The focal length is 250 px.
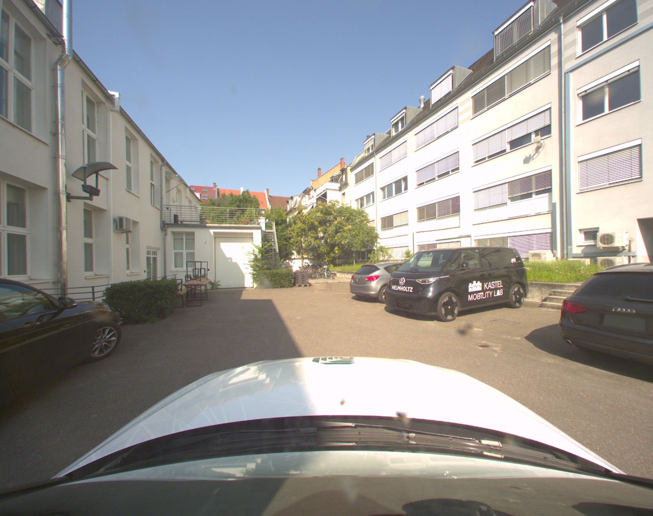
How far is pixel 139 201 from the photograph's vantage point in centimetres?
1240

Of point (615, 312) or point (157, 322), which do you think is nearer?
point (615, 312)

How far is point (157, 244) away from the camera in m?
14.6

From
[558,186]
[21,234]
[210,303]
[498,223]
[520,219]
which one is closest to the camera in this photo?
[21,234]

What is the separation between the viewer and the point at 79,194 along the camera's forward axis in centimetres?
812

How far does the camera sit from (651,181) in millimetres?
9523

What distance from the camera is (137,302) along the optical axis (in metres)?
6.32

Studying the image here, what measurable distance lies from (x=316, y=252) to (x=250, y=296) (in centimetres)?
1577

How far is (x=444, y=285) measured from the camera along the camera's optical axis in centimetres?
628

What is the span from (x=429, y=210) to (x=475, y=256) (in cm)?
1402

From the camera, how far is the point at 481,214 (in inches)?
632

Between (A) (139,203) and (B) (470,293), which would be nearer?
(B) (470,293)

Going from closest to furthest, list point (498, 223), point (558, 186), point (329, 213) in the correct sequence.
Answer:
point (558, 186), point (498, 223), point (329, 213)

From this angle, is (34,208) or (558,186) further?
(558,186)

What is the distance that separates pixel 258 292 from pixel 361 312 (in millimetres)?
7113

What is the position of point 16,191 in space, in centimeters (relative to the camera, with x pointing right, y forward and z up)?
(-803, 672, 169)

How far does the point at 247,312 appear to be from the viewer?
7.68 m

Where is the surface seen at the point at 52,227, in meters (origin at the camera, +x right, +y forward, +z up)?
(-7.40, 6.98, 0.80)

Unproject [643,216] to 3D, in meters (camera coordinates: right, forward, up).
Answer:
(12.30, 9.70, 1.57)

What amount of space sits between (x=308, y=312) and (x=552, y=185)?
13.7 metres

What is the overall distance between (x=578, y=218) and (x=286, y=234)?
23286mm

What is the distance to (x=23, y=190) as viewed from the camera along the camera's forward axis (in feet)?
22.2

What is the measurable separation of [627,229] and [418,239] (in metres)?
11.9
